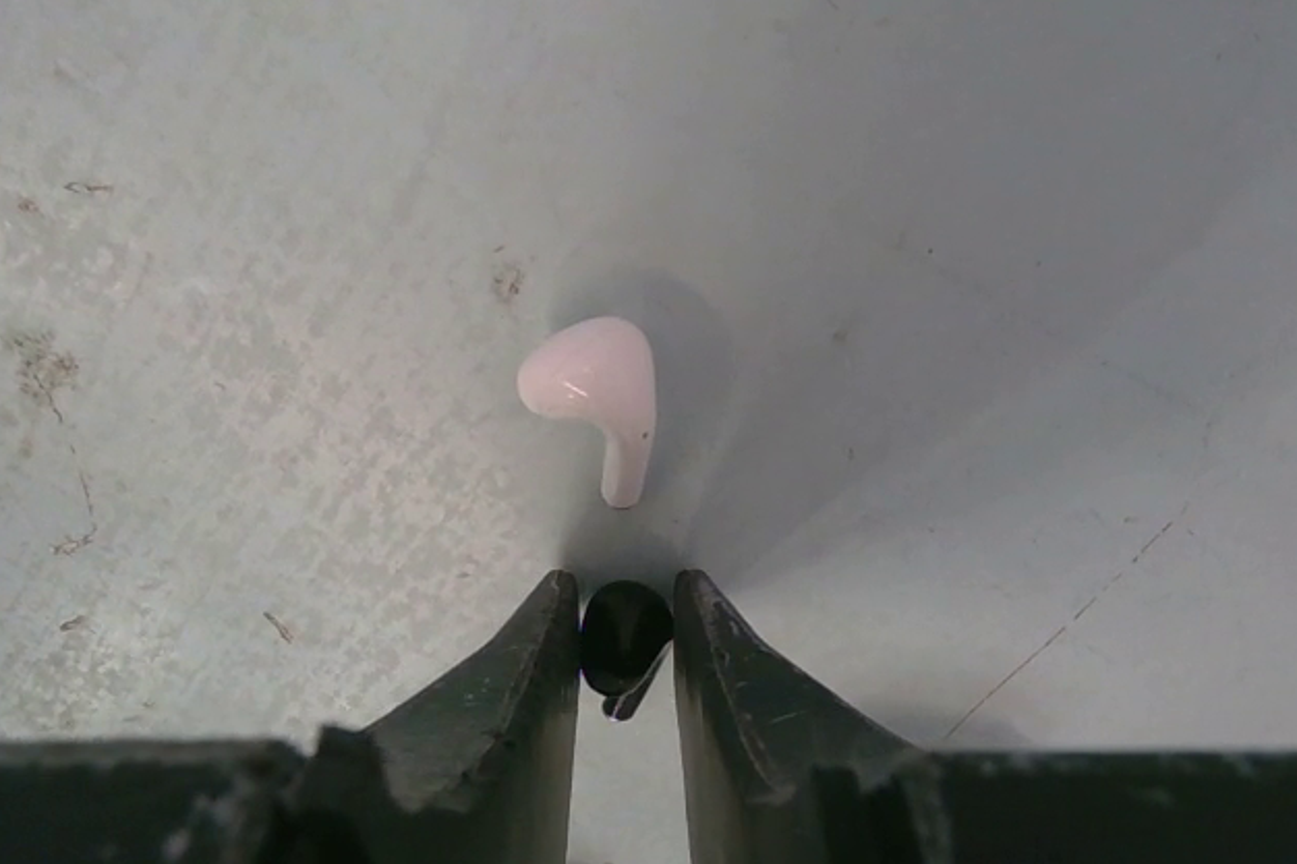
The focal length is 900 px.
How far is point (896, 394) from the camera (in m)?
0.13
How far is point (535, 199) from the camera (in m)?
0.12
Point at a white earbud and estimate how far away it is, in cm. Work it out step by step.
Position in the image: (585, 380)
Edges: (553, 333), (650, 447)
Size in pixels = √((650 − 553)² + (447 − 333)²) = 150 px
Actual size ≈ 2.1 cm
Depth = focal length × actual size ÷ size in pixels = 900 × 2.1 ÷ 150 = 12.6 cm
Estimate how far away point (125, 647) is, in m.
0.16
